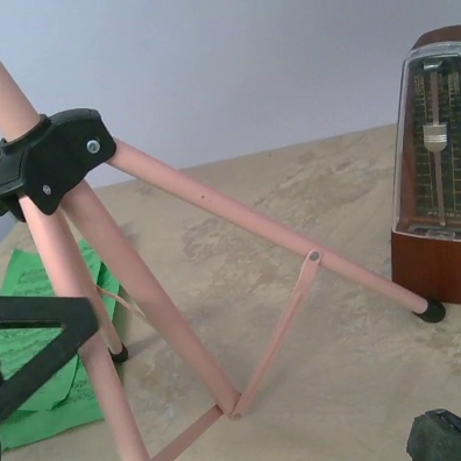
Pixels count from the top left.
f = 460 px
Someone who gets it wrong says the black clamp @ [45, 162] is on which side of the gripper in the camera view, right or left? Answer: right
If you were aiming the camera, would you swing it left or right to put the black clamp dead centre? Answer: left
